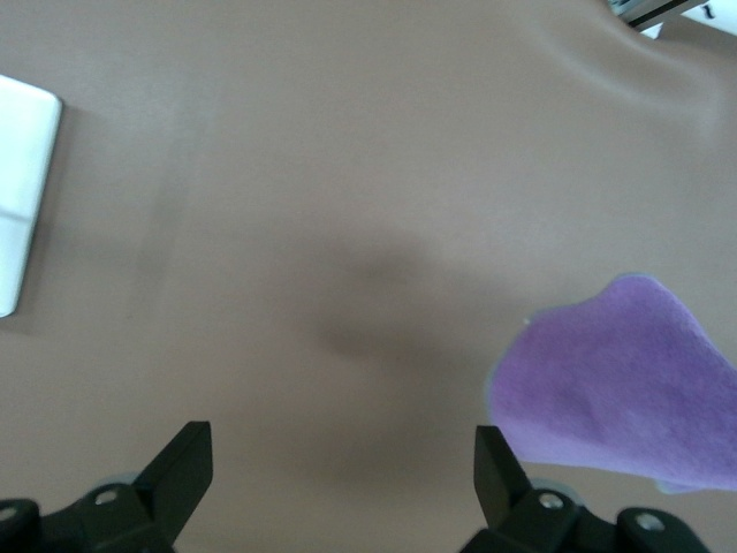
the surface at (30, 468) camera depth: 0.511 m
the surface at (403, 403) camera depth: 0.563 m
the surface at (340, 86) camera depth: 0.482 m
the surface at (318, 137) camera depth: 0.488 m
